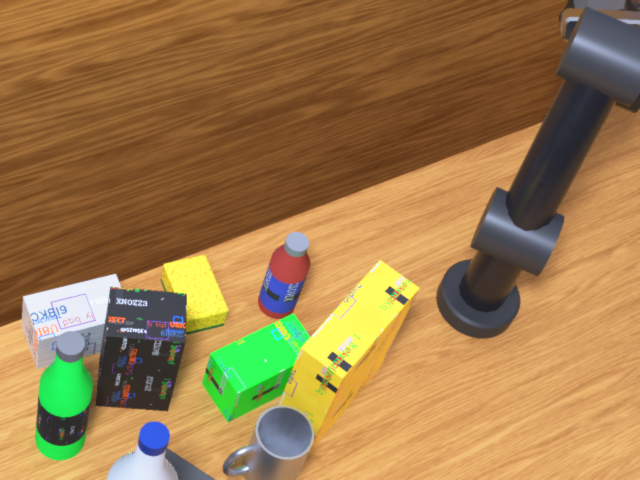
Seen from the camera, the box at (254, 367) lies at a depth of 1.61 metres.
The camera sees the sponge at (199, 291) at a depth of 1.70 metres.
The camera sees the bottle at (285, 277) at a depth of 1.67 metres.
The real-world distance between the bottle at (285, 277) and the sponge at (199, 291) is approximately 0.12 metres.
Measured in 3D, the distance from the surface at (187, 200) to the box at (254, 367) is 0.80 metres.
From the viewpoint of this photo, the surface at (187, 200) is 2.36 metres away.
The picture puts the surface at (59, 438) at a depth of 1.52 metres.
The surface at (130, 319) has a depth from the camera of 1.50 metres.
